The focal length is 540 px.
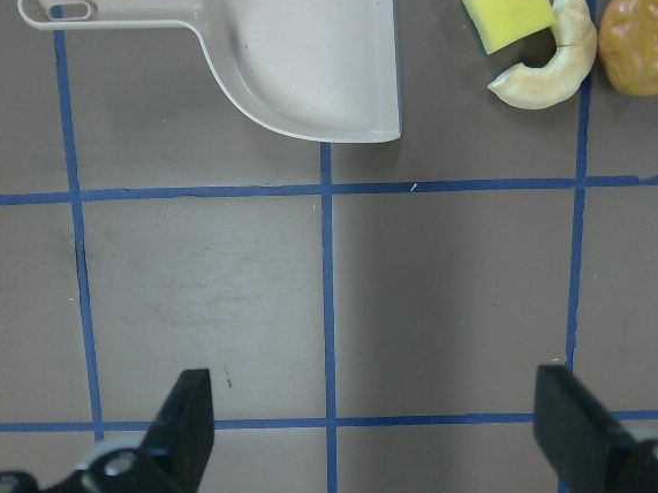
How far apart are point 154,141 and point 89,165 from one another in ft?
0.22

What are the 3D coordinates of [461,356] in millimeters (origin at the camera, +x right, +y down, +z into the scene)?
(131, 109, 534)

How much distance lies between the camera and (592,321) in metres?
0.53

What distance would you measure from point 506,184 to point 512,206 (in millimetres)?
22

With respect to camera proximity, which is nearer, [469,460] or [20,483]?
[20,483]

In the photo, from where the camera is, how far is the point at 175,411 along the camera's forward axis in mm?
117

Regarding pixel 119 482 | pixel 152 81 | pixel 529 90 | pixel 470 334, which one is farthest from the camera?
pixel 470 334

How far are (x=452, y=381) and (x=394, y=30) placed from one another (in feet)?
1.12

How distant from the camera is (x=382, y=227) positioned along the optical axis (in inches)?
20.18

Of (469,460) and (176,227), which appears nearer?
(176,227)

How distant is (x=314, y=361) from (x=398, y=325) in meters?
0.09

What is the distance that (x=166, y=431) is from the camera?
0.11 meters

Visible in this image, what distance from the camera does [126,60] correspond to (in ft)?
1.60

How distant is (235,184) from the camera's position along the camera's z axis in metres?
0.51

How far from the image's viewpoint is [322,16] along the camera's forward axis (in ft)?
1.57

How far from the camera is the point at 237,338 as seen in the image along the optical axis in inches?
21.01

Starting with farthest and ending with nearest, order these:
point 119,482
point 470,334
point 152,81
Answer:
point 470,334 → point 152,81 → point 119,482

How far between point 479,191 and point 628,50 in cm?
16.6

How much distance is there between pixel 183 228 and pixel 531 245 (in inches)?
13.10

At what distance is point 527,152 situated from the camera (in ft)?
1.64

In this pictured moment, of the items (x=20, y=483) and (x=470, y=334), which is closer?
(x=20, y=483)

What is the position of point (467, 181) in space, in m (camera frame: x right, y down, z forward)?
(0.130, -0.061, 0.504)

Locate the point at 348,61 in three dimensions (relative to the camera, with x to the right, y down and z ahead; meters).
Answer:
(0.018, -0.167, 0.484)
